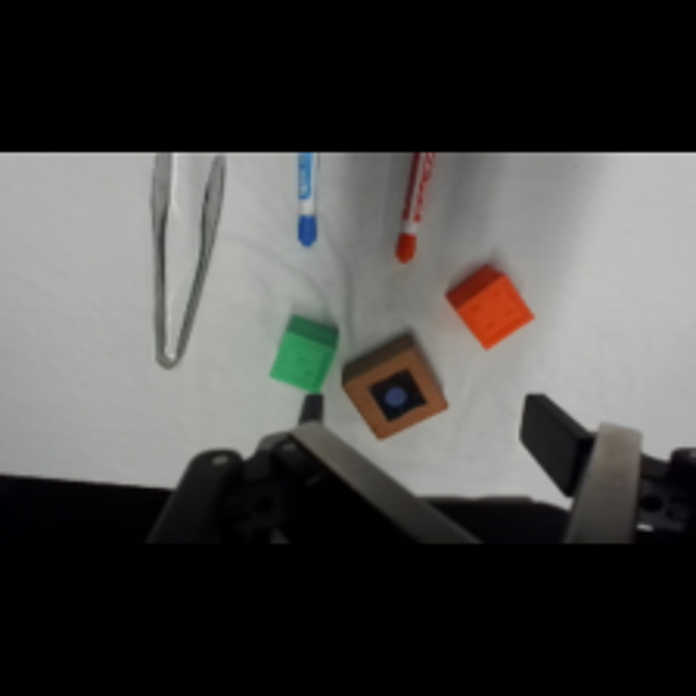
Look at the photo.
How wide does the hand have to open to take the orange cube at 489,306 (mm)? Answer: 56 millimeters
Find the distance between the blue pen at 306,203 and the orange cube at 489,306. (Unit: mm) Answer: 206 millimeters
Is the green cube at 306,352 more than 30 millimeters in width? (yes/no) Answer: Yes
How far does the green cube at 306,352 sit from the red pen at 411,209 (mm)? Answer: 180 millimeters
